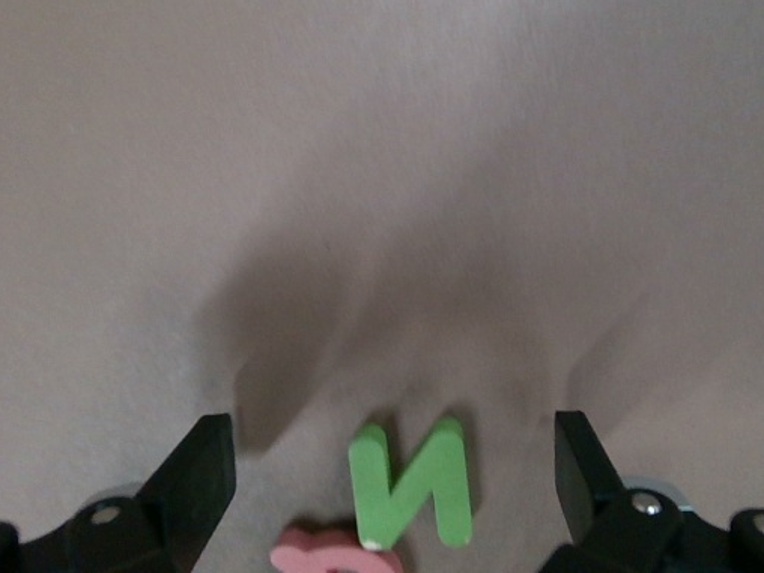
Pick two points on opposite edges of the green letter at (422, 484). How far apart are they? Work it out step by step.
Real size ≈ 2.9 cm
Edges: (353, 490), (467, 481)
Size in pixels = √((467 − 353)² + (490 − 481)²) = 114 px
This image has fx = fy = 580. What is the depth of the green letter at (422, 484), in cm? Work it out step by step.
Depth = focal length × real size / size in pixels = 580 × 2.9 / 114 = 14.8 cm
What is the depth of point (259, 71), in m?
0.146
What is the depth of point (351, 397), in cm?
15.5
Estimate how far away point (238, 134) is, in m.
0.148
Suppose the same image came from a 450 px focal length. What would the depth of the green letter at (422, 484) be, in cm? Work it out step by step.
Depth = focal length × real size / size in pixels = 450 × 2.9 / 114 = 11.4 cm
